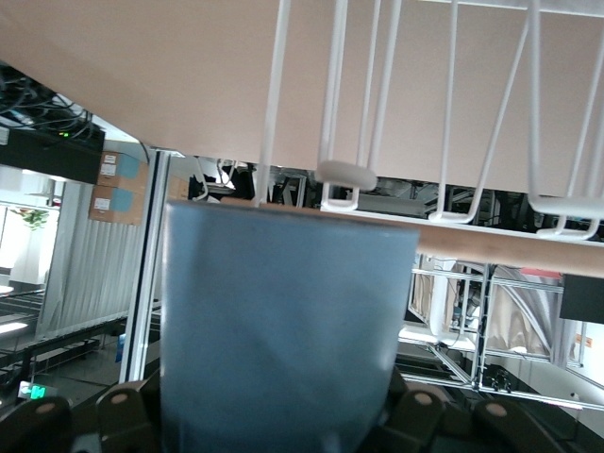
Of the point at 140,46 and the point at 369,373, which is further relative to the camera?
the point at 140,46

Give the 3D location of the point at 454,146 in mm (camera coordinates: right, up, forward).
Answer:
(229, 128, 557)

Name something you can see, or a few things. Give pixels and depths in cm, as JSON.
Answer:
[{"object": "cup", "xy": [283, 321], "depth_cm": 8.9}]

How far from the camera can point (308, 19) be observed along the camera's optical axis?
29.0 centimetres

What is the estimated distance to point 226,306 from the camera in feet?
0.29

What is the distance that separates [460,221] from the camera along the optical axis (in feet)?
0.76

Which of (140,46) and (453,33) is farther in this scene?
(140,46)

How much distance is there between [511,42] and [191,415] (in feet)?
1.10

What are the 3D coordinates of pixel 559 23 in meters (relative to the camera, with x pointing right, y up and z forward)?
(0.180, 0.147, 0.257)

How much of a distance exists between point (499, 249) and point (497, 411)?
2.91 inches

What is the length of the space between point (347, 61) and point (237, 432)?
1.102 feet

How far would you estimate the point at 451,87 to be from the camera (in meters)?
0.36

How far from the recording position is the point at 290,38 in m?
0.32

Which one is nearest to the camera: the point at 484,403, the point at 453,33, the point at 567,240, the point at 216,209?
the point at 216,209

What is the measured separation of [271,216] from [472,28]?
27.6 centimetres

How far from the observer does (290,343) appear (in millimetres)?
91

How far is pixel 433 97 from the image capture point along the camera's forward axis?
0.40 meters

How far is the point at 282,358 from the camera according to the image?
9.1 cm
